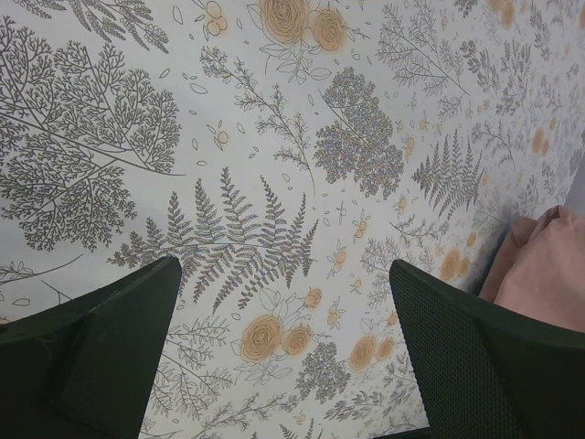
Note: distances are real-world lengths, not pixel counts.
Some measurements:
Distance, the spot at [266, 273] to the spot at [533, 164]? Round it.
The spot at [533, 164] lies at a distance from the spot at [266, 273] of about 0.50 meters.
Distance, the spot at [86, 35] to the spot at [223, 123]? Round it.
The spot at [223, 123] lies at a distance from the spot at [86, 35] of about 0.08 meters.
Distance, the spot at [100, 156] to the spot at [538, 363]? Round it.
The spot at [538, 363] lies at a distance from the spot at [100, 156] of about 0.20 meters.
Find which of the spot at [86, 35] and the spot at [223, 123] lies farther from the camera.
As for the spot at [86, 35] and the spot at [223, 123], the farther away is the spot at [223, 123].
